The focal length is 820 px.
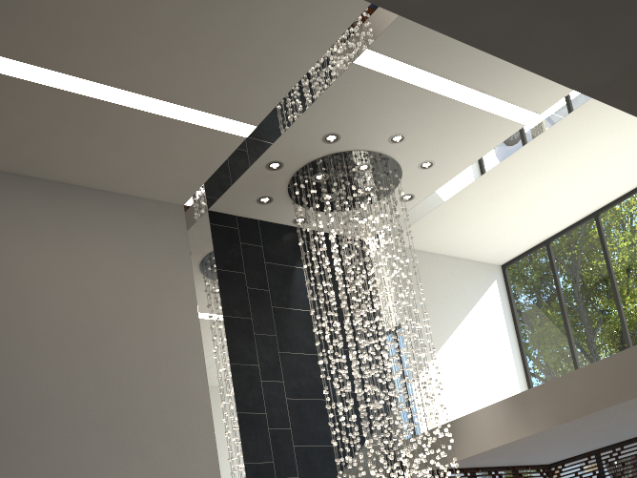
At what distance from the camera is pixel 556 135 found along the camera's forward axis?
9.42m

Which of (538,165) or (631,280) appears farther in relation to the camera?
(631,280)

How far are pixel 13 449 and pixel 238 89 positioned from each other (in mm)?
3785

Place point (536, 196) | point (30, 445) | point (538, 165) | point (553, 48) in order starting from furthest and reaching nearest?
point (536, 196)
point (538, 165)
point (30, 445)
point (553, 48)

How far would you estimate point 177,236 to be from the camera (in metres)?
9.39

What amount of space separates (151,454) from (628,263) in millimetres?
6617

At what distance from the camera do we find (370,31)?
750 cm

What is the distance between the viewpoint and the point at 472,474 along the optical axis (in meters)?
10.3

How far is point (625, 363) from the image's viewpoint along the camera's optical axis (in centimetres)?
792

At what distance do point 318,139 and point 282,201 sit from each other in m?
1.25

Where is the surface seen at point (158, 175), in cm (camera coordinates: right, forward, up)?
(-163, 901, 61)

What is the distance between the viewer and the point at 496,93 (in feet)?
28.1

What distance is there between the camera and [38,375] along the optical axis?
7.75 m

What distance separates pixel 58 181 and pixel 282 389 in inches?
123

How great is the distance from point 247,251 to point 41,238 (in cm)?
234

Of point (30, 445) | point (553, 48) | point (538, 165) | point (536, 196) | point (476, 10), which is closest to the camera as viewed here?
point (476, 10)

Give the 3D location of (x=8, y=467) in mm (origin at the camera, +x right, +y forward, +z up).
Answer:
(-2734, 7199, -1986)

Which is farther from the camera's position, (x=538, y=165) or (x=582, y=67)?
(x=538, y=165)

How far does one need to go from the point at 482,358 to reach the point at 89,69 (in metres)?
6.50

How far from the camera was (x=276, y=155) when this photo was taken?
898 centimetres

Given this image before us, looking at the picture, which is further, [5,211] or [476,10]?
[5,211]

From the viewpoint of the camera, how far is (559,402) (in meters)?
8.48

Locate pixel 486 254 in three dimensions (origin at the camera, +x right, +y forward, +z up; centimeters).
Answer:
(245, 1211, -21)
